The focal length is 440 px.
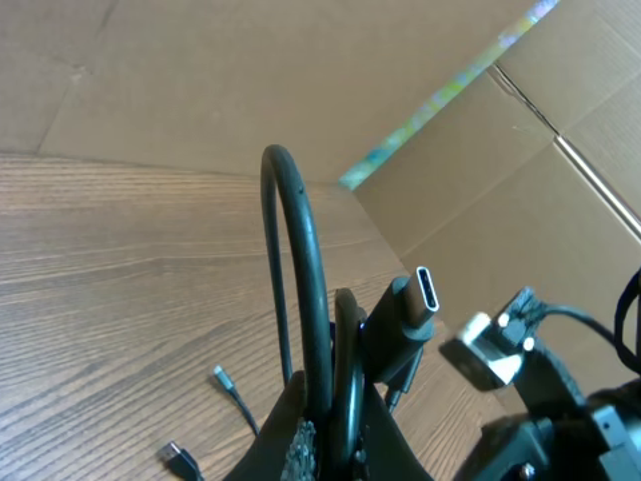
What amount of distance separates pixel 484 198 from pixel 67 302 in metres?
0.81

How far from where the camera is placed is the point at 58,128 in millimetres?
490

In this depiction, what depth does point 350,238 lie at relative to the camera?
3.058 feet

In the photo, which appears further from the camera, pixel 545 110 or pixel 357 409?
pixel 545 110

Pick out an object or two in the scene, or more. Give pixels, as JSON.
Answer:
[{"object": "silver-mouthed plug", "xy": [415, 301]}]

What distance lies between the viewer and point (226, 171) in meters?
0.75

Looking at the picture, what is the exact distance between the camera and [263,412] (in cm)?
49.5

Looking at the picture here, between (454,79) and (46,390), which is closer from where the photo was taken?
(46,390)

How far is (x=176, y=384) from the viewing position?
0.44 meters

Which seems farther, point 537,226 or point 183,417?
point 537,226

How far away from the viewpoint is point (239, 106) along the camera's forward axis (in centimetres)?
62.3

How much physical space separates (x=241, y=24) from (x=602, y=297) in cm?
80.7

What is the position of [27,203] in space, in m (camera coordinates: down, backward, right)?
(-0.037, -0.453, -0.299)

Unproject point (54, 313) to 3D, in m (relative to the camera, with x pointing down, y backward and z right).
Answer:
(0.066, -0.403, -0.242)

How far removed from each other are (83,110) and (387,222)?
73.0 centimetres

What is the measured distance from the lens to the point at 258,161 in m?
0.77

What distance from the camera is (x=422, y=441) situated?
0.66 meters

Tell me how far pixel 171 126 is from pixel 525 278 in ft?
2.44
